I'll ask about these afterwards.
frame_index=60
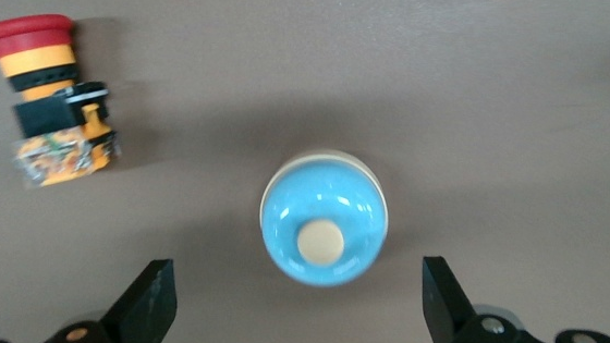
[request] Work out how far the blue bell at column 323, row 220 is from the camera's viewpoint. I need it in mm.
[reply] 182 mm.
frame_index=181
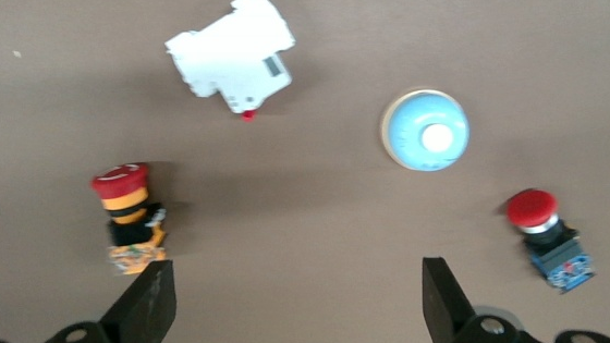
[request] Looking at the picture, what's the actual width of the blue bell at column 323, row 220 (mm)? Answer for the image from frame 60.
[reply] 59 mm.
